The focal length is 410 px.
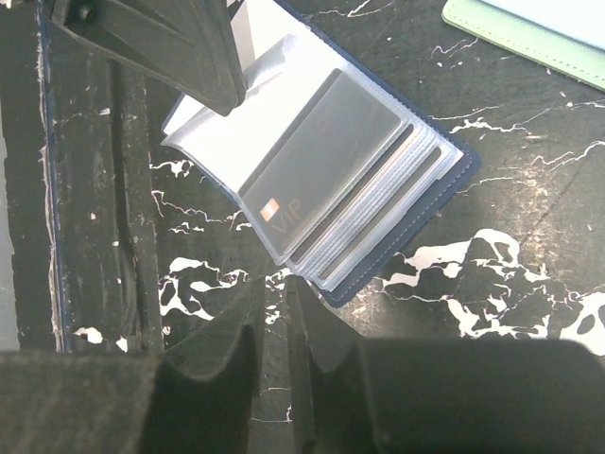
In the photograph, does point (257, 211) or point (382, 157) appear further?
point (257, 211)

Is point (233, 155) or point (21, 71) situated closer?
point (233, 155)

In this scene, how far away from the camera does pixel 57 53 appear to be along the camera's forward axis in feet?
0.993

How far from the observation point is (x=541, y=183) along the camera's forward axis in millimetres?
190

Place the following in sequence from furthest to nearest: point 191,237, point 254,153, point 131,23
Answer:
point 191,237, point 254,153, point 131,23

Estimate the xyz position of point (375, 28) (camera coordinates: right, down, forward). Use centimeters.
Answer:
(3.8, -10.3, 21.5)

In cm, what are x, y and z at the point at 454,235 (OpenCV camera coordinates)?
(7.4, 0.4, 20.4)

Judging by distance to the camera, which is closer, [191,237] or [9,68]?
[191,237]

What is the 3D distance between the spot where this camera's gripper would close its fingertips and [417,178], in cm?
8.7

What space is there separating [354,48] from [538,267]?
14.1cm

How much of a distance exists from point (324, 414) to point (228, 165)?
192 millimetres

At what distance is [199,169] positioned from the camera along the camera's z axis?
256mm

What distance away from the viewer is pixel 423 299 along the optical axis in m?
0.211

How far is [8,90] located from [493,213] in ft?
1.212

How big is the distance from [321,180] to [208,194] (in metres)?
0.090

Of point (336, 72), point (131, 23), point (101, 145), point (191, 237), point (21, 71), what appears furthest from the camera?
point (21, 71)

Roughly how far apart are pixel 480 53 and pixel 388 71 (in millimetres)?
43

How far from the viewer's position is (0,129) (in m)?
0.328

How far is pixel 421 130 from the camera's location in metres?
0.181

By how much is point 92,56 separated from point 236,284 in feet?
0.660

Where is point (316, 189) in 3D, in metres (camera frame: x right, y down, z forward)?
(0.006, -0.018, 0.198)

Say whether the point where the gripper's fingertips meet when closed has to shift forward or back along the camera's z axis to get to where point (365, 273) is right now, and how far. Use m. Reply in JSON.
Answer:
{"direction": "forward", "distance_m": 0.069}

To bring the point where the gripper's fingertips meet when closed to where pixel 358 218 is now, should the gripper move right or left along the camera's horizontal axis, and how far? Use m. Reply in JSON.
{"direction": "right", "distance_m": 0.042}

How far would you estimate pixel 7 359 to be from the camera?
0.032 metres

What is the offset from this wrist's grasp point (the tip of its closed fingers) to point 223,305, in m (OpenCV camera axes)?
(-0.034, 0.030, 0.107)

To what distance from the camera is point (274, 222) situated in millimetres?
211

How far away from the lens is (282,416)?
0.795 feet
